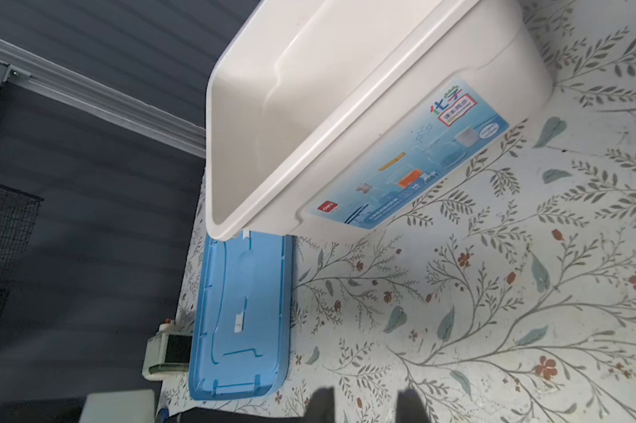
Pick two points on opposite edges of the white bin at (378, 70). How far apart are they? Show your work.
True size ≈ 27.6 cm
Edges: (263, 0), (477, 152)
Size in the image = √((477 - 263)² + (152 - 0)²) = 262 px
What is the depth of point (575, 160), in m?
0.32
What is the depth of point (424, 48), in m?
0.23
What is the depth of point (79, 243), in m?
0.71
